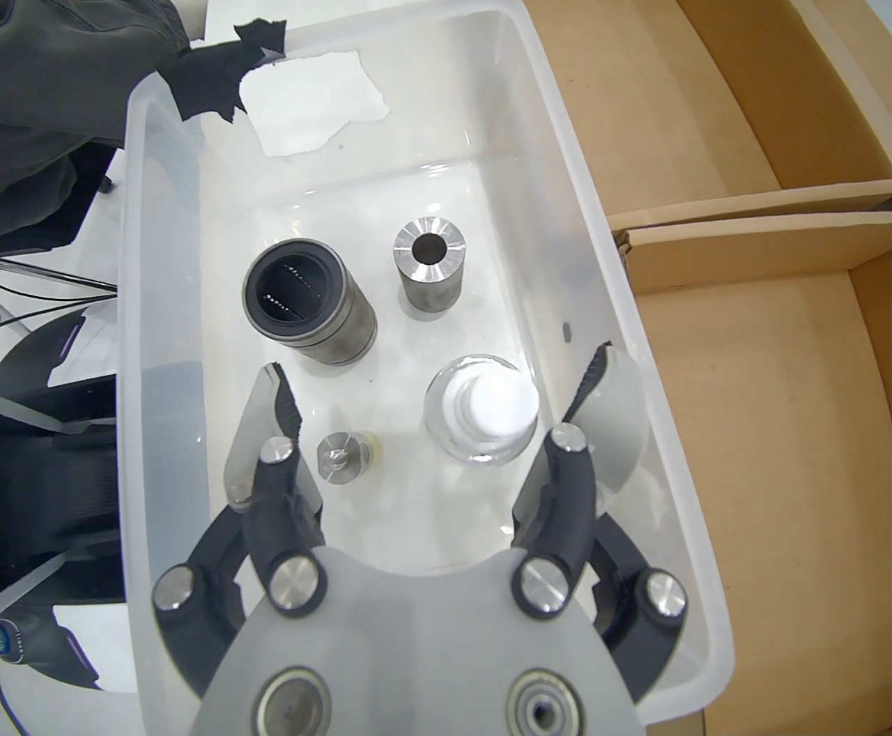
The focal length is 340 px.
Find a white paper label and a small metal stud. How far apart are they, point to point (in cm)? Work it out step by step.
White paper label: at (313, 104), depth ≈ 18.3 cm
Small metal stud: at (341, 456), depth ≈ 16.3 cm
Gap across the image ≈ 19.2 cm
Depth gap = 18.3 - 16.3 = 2.0 cm
Total distance = √(gap across the image² + depth gap²) = √(19.2² + 2.0²) = 19.3 cm
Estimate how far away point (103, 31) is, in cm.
27.2
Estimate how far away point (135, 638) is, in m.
0.099
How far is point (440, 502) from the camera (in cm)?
20.2
